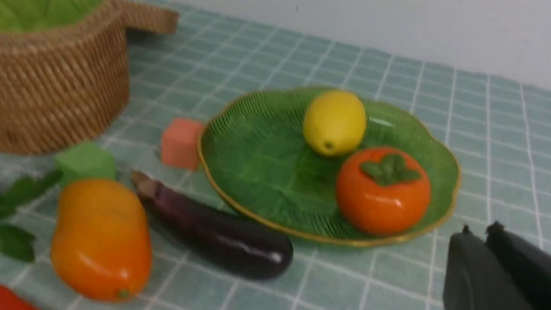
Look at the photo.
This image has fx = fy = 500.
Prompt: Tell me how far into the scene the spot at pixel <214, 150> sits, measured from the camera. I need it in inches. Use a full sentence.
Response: In this image, the depth of the spot at pixel <214, 150> is roughly 19.2 inches.

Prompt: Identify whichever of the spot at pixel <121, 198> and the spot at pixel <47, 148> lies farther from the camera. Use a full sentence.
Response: Of the two, the spot at pixel <121, 198> and the spot at pixel <47, 148>, the farther is the spot at pixel <47, 148>.

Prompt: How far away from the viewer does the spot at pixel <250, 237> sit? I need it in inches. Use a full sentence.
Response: The spot at pixel <250, 237> appears at a camera distance of 14.6 inches.

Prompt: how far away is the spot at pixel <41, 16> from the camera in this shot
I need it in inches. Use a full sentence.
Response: Measured from the camera, the spot at pixel <41, 16> is 21.8 inches away.

